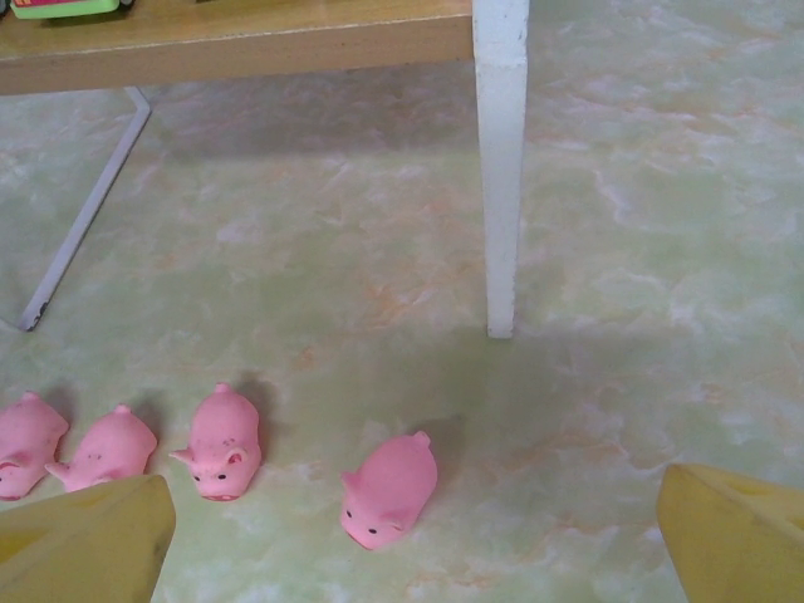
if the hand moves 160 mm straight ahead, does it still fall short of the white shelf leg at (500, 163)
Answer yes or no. no
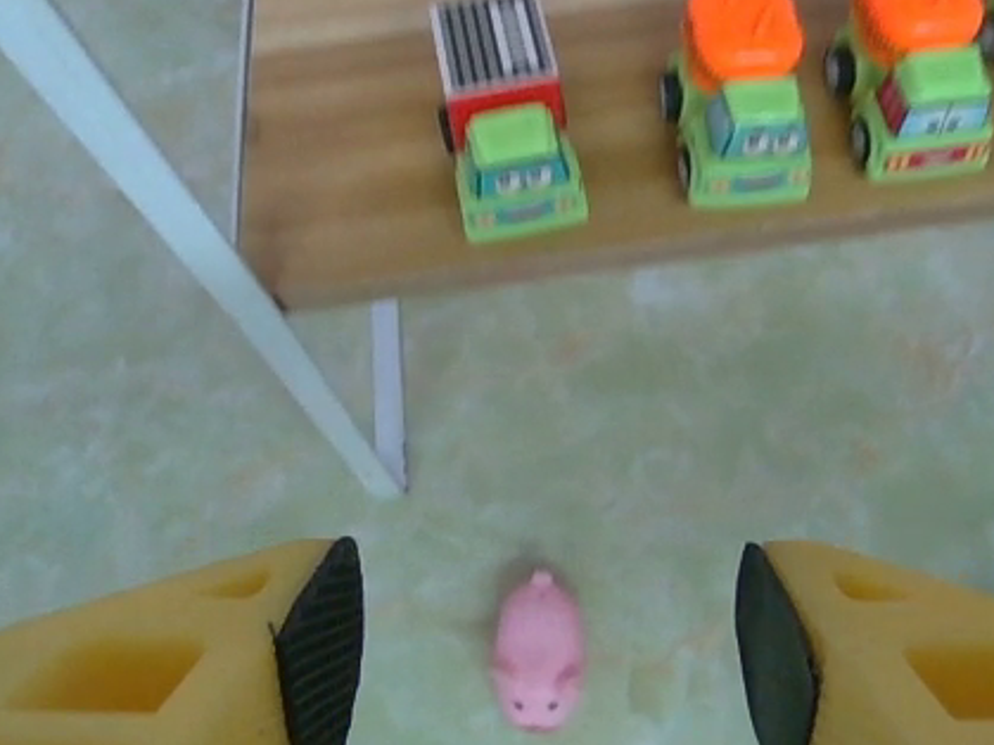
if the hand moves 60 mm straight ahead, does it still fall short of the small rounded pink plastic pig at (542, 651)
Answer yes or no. yes
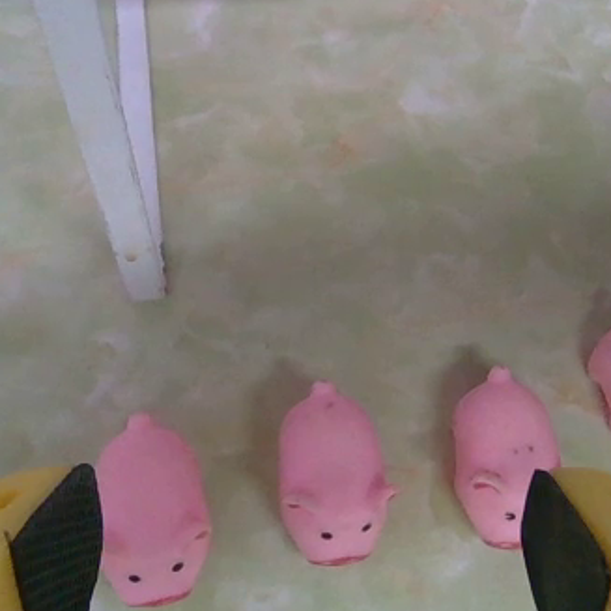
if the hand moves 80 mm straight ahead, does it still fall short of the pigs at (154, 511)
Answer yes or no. no
